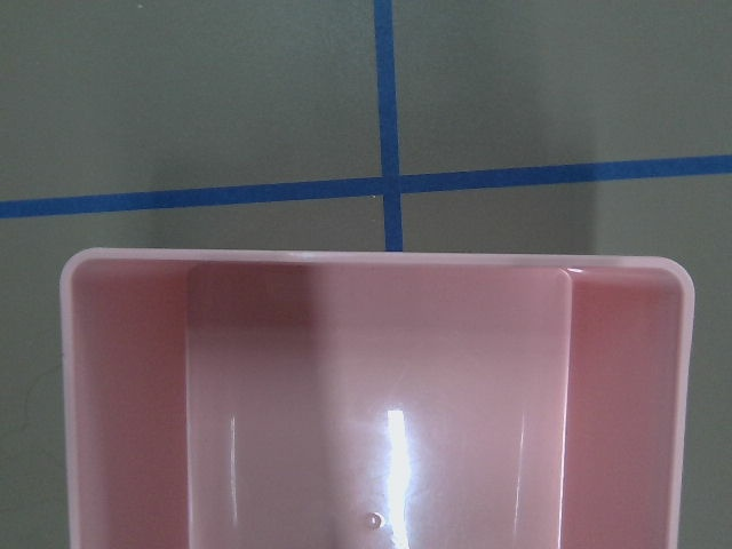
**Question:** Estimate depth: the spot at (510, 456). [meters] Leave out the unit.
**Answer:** 0.308

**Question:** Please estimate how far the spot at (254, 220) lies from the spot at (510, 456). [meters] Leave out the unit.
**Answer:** 0.203

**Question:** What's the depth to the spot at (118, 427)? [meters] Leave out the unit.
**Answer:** 0.243

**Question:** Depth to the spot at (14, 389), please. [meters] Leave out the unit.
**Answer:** 0.322

